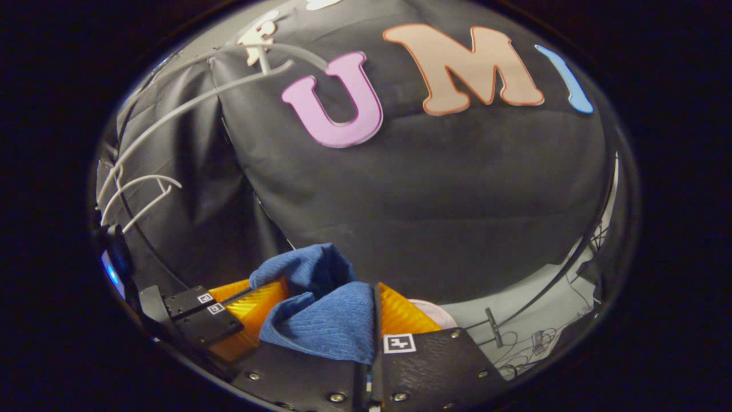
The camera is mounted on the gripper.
Query: Need depth of point <513, 173> from the camera. (in centimetres) Digits only.
Result: 37.7
Query: Looking at this photo, what's the depth of the point @ <326, 326>, in centimetres? Digits only.
Result: 7.4
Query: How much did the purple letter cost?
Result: The photo doesn't show what the purple letter cost.
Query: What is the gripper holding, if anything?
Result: A blue cloth
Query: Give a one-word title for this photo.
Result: Gripper
Query: distance the point @ <326, 326> and point <394, 186>
(in centimetres) Digits only.
Result: 48.4
